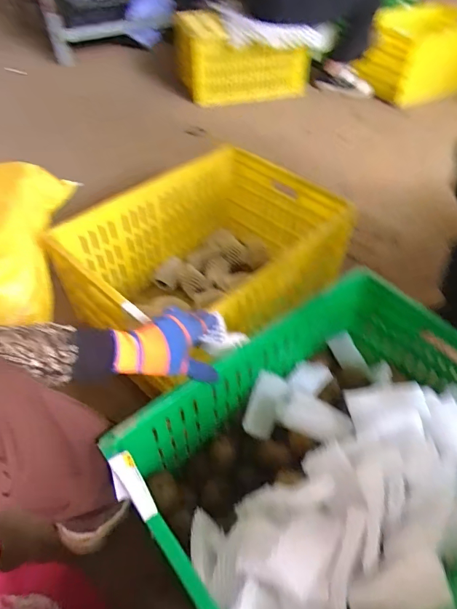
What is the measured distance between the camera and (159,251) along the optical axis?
0.92 meters

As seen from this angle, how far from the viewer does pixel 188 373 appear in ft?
1.65

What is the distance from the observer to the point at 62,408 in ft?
1.46

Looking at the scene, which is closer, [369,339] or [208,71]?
[369,339]

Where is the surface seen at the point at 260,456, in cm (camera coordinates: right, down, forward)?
(4.5, 21.7, 57.8)

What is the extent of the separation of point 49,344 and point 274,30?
159.6cm

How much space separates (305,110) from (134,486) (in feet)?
5.11

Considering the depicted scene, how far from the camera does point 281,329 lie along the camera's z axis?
59.4 cm

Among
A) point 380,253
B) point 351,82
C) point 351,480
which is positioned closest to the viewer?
point 351,480

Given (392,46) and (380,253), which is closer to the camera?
(380,253)

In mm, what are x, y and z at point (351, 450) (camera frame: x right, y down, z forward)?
(145, 173, 480)

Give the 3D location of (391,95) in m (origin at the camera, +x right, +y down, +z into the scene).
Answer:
(0.689, -0.883, 1.712)

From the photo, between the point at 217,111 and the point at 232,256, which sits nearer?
the point at 232,256

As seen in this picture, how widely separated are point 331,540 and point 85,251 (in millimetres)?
622

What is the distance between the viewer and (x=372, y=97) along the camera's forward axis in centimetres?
168.2

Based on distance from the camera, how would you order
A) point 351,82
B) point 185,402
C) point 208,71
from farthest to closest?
point 351,82, point 208,71, point 185,402

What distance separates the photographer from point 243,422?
0.60m

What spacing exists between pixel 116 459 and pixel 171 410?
93 millimetres

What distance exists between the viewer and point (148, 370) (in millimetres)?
497

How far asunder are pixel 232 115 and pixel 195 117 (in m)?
0.15

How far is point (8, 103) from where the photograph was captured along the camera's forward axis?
4.545ft

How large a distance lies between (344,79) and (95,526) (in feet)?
6.16

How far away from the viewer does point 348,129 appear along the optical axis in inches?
60.53
